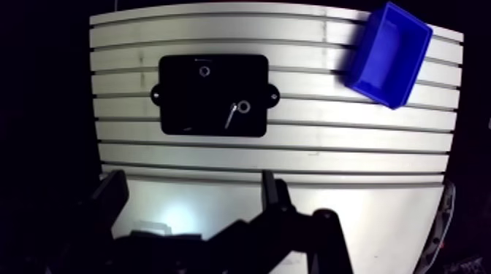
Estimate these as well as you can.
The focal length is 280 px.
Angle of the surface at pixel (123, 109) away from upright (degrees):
90
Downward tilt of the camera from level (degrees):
75
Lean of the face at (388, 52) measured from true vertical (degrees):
89
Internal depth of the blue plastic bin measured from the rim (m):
0.073
